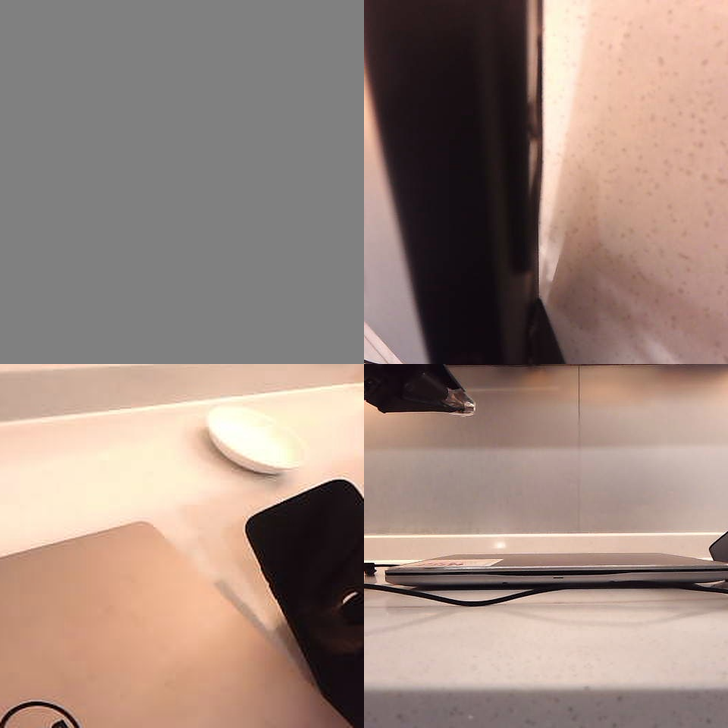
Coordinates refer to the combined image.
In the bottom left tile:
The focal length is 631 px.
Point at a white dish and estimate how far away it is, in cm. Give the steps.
Pixel: (254, 439)
Edge pixels: (208, 414), (296, 466)
Span in pixels = sqrt((296 - 208)^2 + (466 - 414)^2) = 102 px
Physical span: about 9.8 cm
Distance from the camera = focal length * physical span / span in pixels = 631 * 9.8 / 102 = 60.6 cm
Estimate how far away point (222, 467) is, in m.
0.584
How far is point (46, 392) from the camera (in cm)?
55.0
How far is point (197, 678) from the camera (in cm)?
34.5
